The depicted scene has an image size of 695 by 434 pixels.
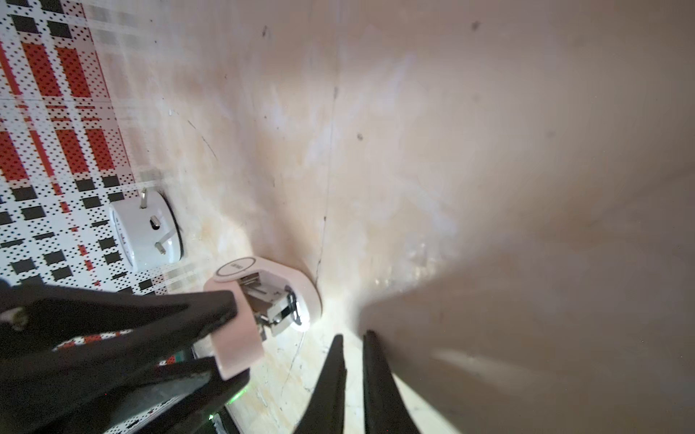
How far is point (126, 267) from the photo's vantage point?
515mm

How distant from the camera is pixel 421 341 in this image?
7.9cm

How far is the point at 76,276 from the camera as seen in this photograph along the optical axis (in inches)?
18.22

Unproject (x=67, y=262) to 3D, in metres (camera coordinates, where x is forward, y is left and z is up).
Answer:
(0.451, 0.530, -0.088)

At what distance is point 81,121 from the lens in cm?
42.3

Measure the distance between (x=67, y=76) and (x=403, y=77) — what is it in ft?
2.031

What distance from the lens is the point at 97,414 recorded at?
9.4cm

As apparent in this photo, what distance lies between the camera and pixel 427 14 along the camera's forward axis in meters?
0.053

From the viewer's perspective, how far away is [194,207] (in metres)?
0.219

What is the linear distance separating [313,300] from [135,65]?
28.7 cm

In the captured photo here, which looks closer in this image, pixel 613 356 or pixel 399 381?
pixel 613 356

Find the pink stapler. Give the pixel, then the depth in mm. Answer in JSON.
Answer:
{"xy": [300, 286], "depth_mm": 113}

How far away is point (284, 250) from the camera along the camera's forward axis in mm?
125

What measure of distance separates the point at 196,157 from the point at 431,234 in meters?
0.185

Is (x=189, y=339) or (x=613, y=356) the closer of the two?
(x=613, y=356)

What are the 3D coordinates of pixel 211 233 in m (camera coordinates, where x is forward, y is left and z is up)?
(0.204, 0.118, -0.017)

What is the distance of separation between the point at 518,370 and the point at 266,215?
11.5 cm

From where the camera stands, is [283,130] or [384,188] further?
[283,130]
